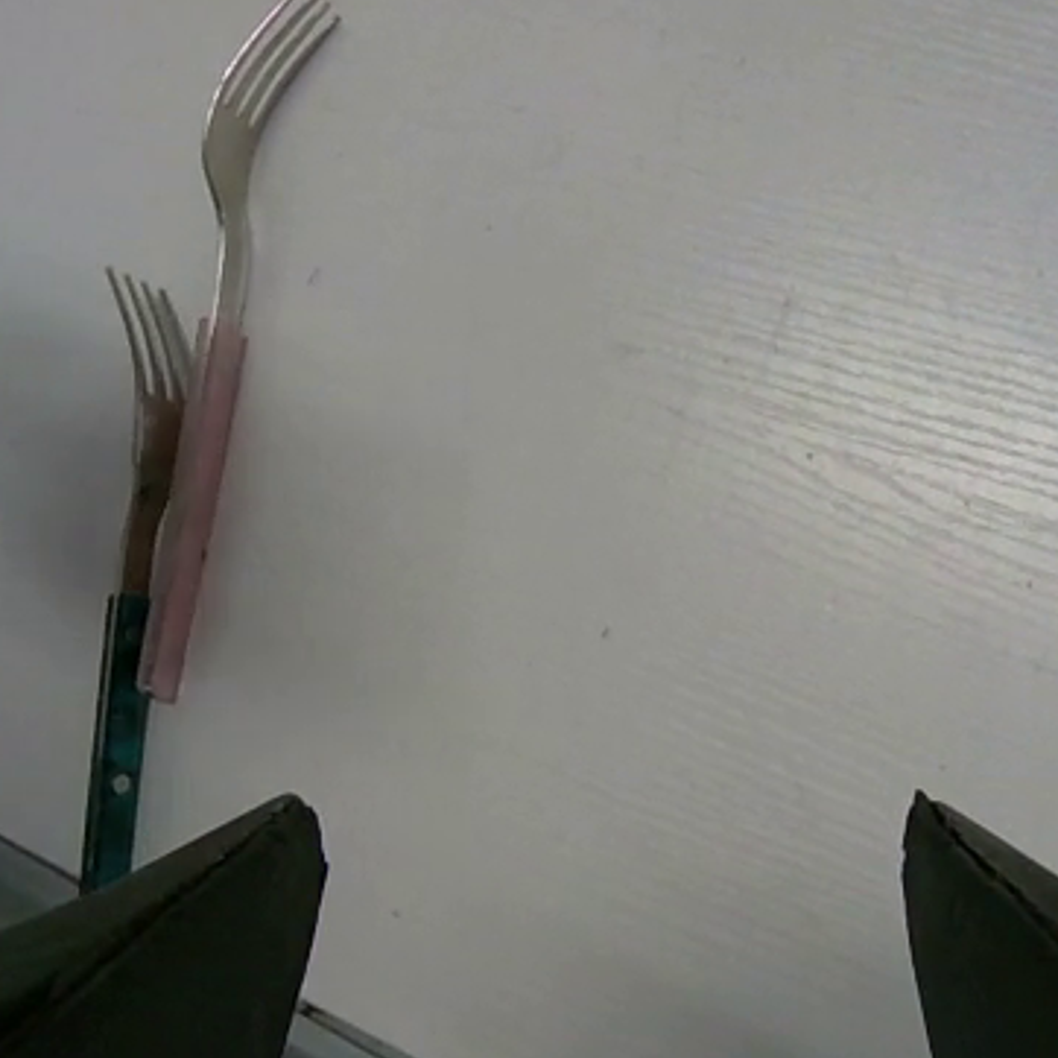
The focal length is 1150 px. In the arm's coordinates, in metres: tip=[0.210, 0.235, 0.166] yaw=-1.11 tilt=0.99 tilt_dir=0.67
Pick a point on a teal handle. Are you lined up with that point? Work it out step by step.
Teal handle: pixel (121, 726)
Spot straight below the gripper: (815, 804)
Offset right in the picture ≈ -0.216 m
Offset up in the picture ≈ 0.021 m
Picture right, in the arm's axes = (cos(yaw), sin(yaw)) = (cos(-1.11), sin(-1.11)) = (0.445, -0.896)
Picture up, in the arm's axes = (-sin(yaw), cos(yaw)) = (0.896, 0.445)
Move = offset right × picture right + offset up × picture up = -0.216 × (0.445, -0.896) + 0.021 × (0.896, 0.445) = (-0.077, 0.203) m
Target = tip + move = (0.210, 0.235) + (-0.077, 0.203) = (0.133, 0.438) m
Distance to move = √((-0.077)² + 0.203²) = 0.217 m
Lined up (within 0.02 m)? 0.217 ≥ 0.02, so no
